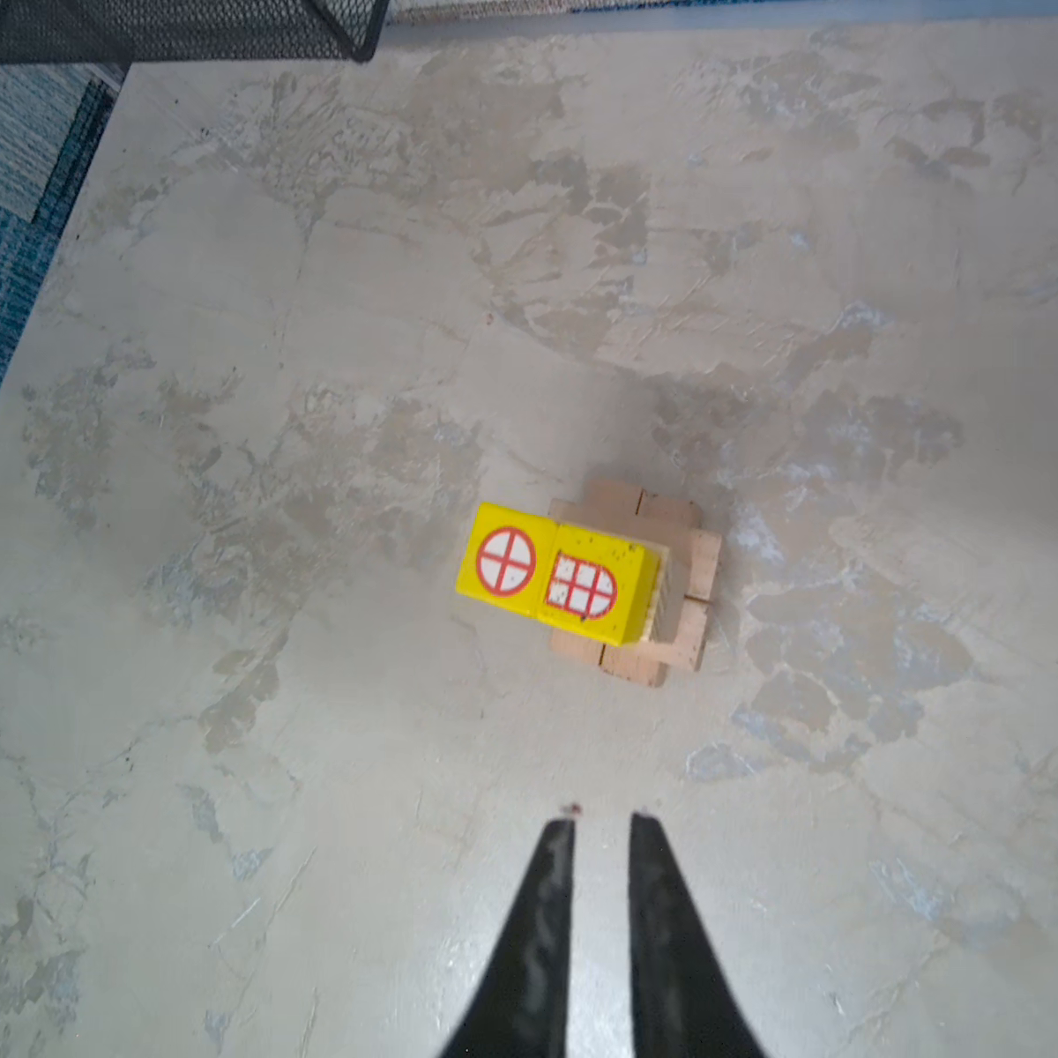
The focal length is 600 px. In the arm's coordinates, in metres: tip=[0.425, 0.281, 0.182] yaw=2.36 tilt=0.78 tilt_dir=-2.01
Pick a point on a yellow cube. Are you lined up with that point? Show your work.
Yellow cube: pixel (602, 575)
Where the gripper would land if it went straight down: (722, 755)
Offset right in the picture ≈ -0.021 m
Offset up in the picture ≈ 0.055 m
Picture right, in the arm's axes = (cos(yaw), sin(yaw)) = (cos(2.36), sin(2.36)) = (-0.710, 0.704)
Picture up, in the arm's axes = (-sin(yaw), cos(yaw)) = (-0.704, -0.710)
Move = offset right · picture right + offset up · picture up = -0.021 · (-0.710, 0.704) + 0.055 · (-0.704, -0.710) = (-0.024, -0.054) m
New position = tip + move = (0.425, 0.281) + (-0.024, -0.054) = (0.401, 0.227) m
Length of the move = √((-0.024)² + (-0.054)²) = 0.059 m
Lined up (within 0.02 m)? 0.059 ≥ 0.02, so no
